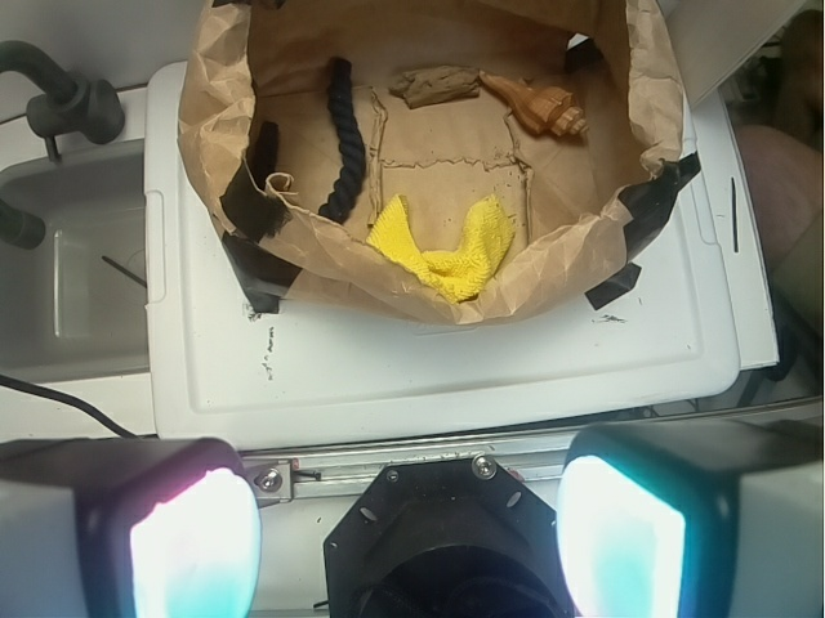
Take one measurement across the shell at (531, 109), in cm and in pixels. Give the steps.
Real size ~ 2.7 cm
Endpoints: (527, 130), (535, 90)
Size in the image = sqrt((535 - 527)**2 + (130 - 90)**2) = 41 px
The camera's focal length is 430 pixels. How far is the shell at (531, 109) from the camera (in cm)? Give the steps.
Distance = focal length * real size / size in the image = 430 * 2.7 / 41 = 28.3 cm
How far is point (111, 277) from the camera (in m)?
0.35
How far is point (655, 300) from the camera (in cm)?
29.4
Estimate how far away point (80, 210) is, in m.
0.35
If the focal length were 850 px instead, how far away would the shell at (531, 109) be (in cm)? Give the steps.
Distance = focal length * real size / size in the image = 850 * 2.7 / 41 = 56.0 cm
